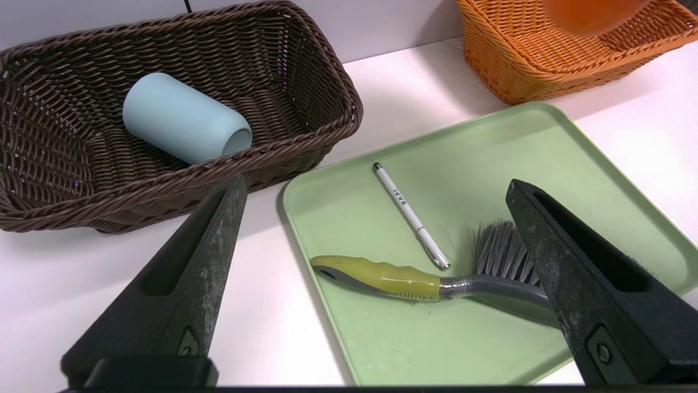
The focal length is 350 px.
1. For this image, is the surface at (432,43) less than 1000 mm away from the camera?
Yep.
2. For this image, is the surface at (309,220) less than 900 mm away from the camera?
Yep.
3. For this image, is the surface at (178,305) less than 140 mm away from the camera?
Yep.
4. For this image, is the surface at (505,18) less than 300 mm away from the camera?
Nope.
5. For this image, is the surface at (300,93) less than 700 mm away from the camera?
Yep.
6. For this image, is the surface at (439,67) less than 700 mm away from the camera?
Yep.
